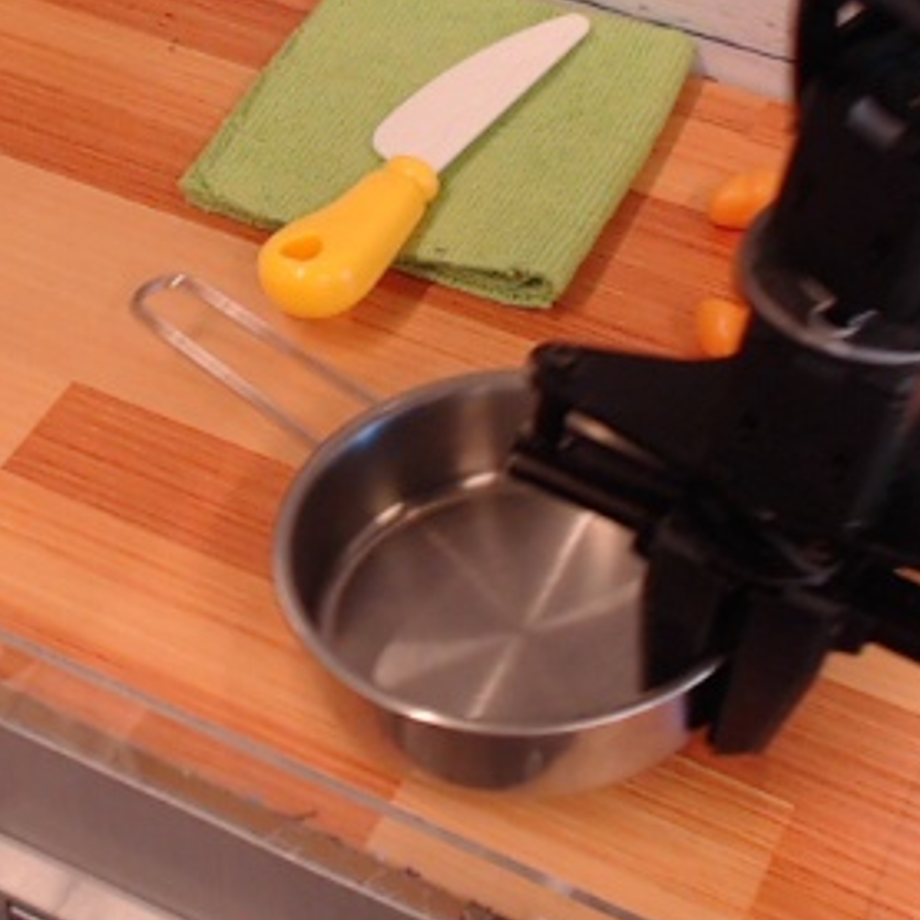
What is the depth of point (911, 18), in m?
0.322
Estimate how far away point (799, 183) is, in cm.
31.5
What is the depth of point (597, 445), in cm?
37.8
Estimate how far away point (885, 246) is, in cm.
30.5
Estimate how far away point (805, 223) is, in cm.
31.7
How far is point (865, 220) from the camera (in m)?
0.306
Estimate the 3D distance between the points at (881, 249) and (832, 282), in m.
0.013
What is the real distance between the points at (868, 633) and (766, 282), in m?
0.080
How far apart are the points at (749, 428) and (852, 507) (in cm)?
2.2
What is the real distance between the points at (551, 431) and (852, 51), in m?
0.097
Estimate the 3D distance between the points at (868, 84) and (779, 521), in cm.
8.2
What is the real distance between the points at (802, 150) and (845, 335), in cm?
2.9
